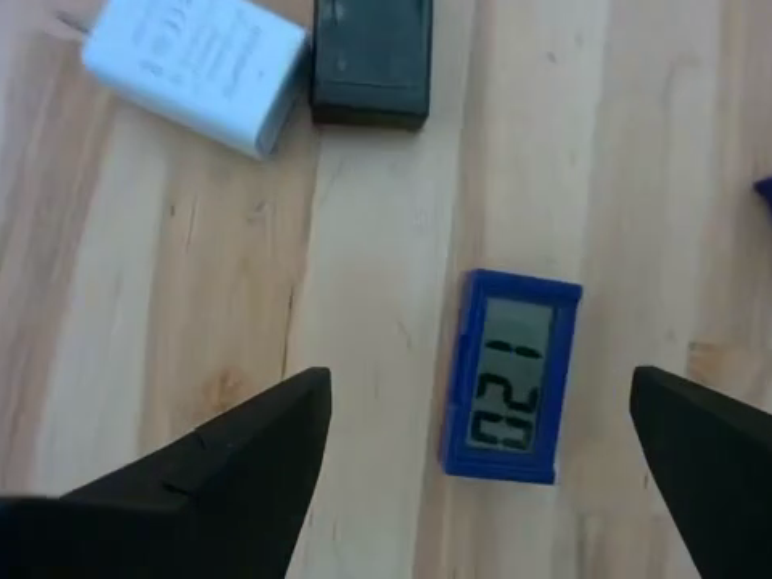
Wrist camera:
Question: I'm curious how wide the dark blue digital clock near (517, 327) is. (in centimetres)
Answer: Roughly 3.3 centimetres.

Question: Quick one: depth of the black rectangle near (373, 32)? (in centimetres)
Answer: Estimated at 14.2 centimetres.

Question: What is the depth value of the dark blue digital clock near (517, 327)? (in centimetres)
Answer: Looks like 15.1 centimetres.

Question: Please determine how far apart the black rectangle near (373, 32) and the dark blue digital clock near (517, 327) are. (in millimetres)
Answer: Best guess: 91 millimetres.

